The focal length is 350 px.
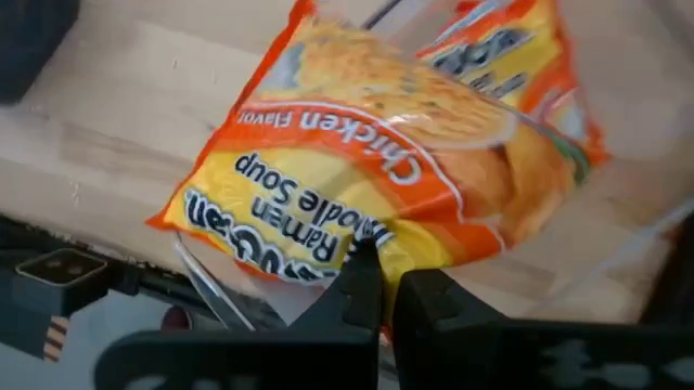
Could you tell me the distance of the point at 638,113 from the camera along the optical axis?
0.243 metres

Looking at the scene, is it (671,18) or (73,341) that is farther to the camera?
(73,341)

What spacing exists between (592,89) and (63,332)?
65.09 inches

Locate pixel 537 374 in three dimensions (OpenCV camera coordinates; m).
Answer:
(0.020, 0.018, 0.036)

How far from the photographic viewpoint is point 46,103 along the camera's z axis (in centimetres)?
29.1

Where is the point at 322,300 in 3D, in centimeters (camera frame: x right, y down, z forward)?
(-0.4, 1.9, 6.6)

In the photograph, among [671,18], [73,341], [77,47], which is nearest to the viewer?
[671,18]

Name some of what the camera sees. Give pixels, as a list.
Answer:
- orange-red Chicken ramen packet (358, 179)

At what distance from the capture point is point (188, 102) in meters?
0.277

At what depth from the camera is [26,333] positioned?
4.150ft

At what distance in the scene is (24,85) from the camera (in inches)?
11.30

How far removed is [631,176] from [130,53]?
389mm

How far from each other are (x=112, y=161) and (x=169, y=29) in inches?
4.65

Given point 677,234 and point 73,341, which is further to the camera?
point 73,341

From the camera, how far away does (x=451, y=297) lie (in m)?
0.067

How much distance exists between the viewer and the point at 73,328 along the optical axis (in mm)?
1242

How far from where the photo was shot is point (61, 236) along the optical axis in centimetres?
30.6

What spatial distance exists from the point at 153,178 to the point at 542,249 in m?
0.312
